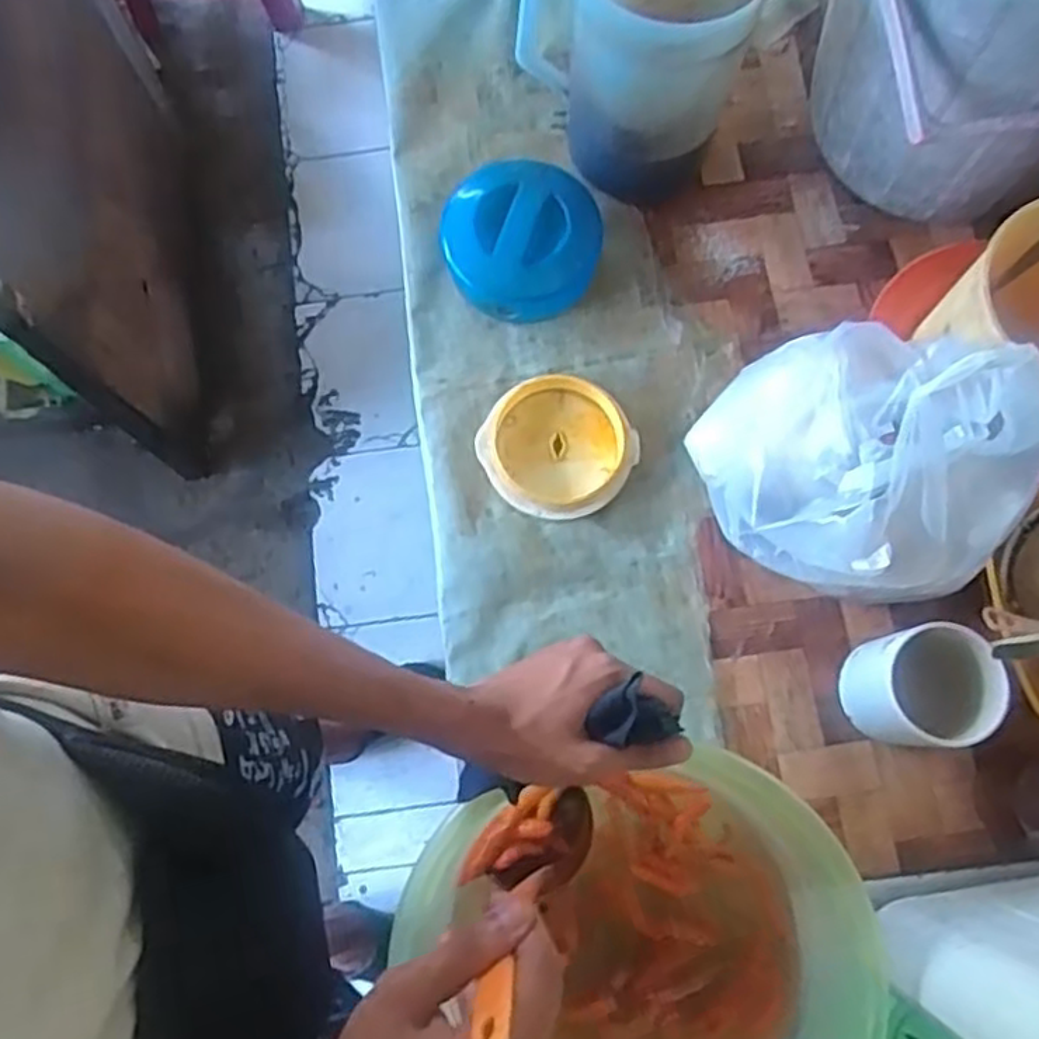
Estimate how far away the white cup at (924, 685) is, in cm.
63.9
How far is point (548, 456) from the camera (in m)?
0.72
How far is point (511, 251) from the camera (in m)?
0.72
